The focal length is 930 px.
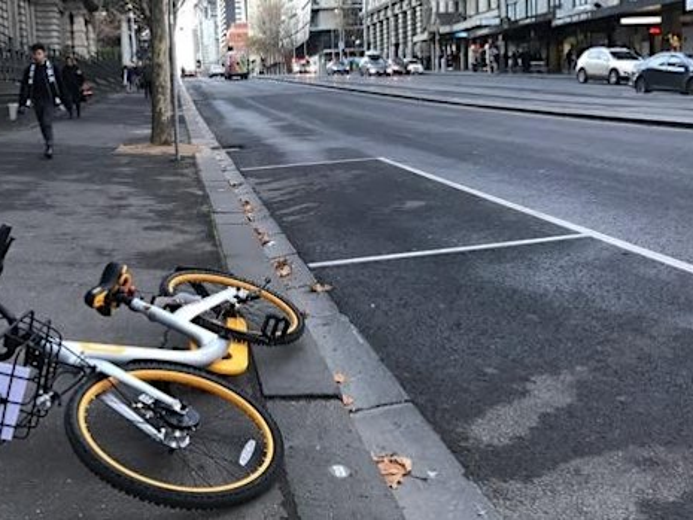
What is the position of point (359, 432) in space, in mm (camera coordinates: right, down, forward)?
(62, 806, 4360)

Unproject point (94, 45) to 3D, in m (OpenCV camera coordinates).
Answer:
(-21.57, -18.39, 78.98)

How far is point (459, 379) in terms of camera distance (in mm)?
5059

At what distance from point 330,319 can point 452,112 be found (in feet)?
69.0

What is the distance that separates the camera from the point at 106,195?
1128 centimetres

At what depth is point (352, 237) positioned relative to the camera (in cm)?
901

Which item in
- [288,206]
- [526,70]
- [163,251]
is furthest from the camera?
[526,70]

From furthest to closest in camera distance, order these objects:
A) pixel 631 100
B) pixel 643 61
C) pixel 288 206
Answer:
pixel 643 61
pixel 631 100
pixel 288 206

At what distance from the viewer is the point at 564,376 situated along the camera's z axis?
16.5 feet

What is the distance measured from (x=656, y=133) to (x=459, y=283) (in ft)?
40.1

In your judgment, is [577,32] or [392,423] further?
[577,32]

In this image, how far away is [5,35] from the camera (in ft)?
128

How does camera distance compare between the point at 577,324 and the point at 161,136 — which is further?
the point at 161,136

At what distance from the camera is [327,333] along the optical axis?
5.99 m

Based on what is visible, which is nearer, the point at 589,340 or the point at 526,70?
the point at 589,340

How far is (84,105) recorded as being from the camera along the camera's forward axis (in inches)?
1434

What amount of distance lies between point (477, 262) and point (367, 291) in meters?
1.13

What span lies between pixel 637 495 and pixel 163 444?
1.85 m

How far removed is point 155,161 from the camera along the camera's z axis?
611 inches

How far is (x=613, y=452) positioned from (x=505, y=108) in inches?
921

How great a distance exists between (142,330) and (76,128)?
19298 millimetres

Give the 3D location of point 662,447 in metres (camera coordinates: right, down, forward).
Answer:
(1.37, 0.81, 4.12)

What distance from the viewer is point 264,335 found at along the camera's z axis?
4.99m
